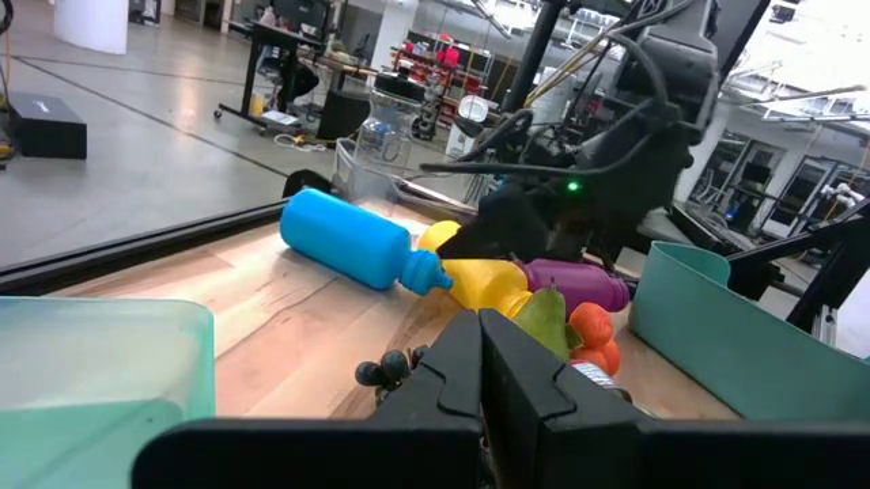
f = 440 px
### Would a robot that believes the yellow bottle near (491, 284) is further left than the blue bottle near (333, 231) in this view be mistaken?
yes

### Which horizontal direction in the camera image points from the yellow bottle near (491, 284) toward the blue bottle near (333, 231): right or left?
left

